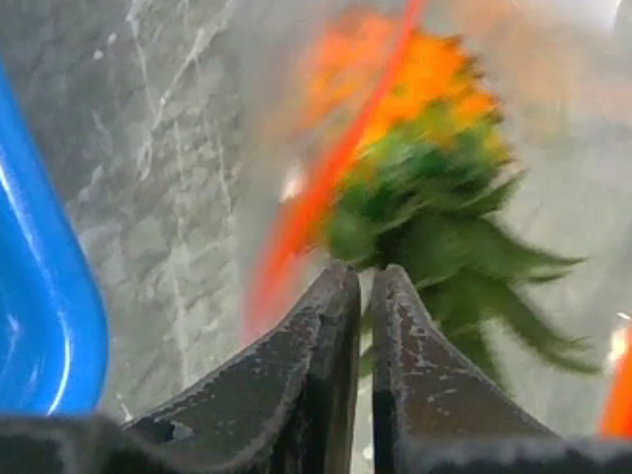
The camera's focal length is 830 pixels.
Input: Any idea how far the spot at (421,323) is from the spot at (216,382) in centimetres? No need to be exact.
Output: 3 centimeters.
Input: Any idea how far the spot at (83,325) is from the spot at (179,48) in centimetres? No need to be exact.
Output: 19 centimeters.
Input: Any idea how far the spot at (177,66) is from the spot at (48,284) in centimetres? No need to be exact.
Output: 18 centimeters.
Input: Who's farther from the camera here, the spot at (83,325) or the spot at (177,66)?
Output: The spot at (177,66).
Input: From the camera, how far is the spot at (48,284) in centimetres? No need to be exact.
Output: 25 centimeters.
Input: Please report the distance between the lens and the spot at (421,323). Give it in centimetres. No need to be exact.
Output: 11 centimeters.
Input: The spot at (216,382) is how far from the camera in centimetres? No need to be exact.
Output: 9 centimeters.
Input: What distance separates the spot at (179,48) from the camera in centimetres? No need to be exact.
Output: 40 centimeters.
